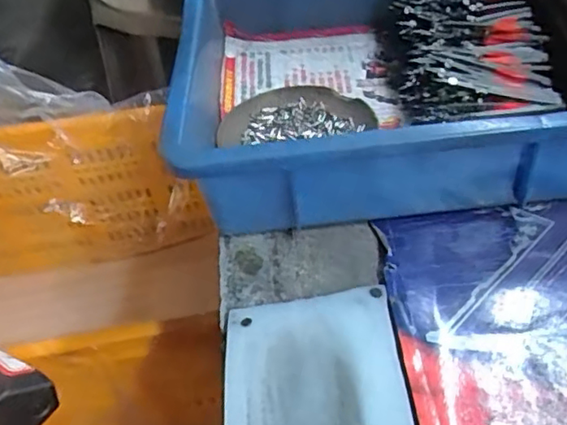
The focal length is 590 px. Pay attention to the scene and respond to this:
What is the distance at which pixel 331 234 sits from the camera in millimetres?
394

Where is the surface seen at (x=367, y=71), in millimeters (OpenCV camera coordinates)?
(75, -123, 521)

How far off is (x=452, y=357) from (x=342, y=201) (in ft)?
0.39

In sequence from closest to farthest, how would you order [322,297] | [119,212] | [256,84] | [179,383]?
[322,297]
[256,84]
[179,383]
[119,212]

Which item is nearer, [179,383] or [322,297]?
[322,297]

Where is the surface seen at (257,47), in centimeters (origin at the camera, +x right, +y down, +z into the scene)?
(-2.2, -15.1, 56.2)

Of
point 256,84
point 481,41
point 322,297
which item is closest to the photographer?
point 322,297

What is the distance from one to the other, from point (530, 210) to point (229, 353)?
22.1cm

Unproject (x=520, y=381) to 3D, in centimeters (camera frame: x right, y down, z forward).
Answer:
(12.6, 9.1, 29.9)

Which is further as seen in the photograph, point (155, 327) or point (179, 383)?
point (179, 383)

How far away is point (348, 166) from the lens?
13.62 inches

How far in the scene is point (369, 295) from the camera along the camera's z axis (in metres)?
0.34

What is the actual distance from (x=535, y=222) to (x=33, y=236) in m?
0.71

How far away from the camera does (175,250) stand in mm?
897

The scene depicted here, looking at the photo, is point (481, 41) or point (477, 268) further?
point (481, 41)

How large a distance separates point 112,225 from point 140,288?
106 millimetres

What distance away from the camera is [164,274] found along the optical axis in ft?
2.98

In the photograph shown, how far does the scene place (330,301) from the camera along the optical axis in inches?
13.55

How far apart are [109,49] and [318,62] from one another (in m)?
0.99

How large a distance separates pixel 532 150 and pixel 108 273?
27.93 inches

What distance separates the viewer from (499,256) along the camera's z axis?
361 millimetres

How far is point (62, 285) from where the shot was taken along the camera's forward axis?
917 millimetres

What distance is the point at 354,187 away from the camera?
14.28 inches
